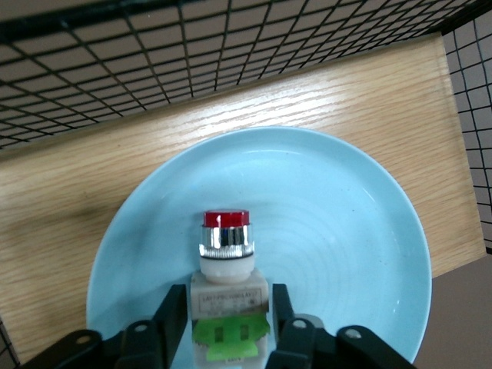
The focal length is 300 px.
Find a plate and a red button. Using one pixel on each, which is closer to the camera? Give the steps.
Plate: pixel (337, 227), depth ≈ 17.8 cm
Red button: pixel (214, 218), depth ≈ 14.6 cm
Comparison: 14.6 < 17.8
Answer: red button
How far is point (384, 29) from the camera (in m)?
0.149
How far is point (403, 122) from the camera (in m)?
0.189
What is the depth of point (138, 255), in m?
0.156
